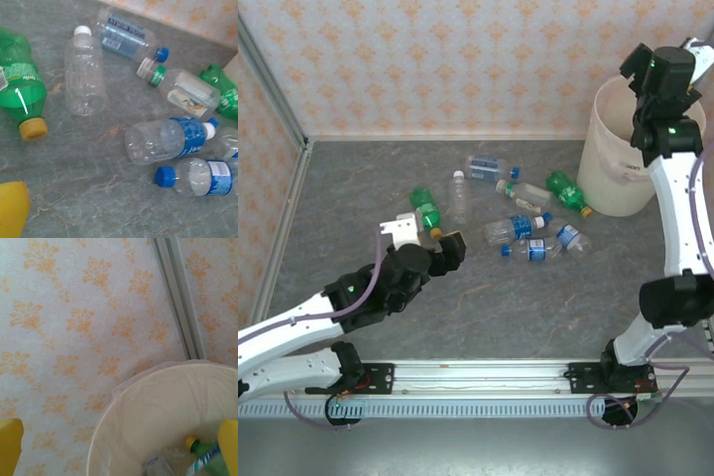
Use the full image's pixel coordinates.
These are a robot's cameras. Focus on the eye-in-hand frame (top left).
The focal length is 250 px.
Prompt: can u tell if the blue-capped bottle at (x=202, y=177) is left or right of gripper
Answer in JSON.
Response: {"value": "right"}

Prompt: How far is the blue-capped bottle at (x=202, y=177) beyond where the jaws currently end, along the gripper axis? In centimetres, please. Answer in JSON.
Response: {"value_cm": 20.5}

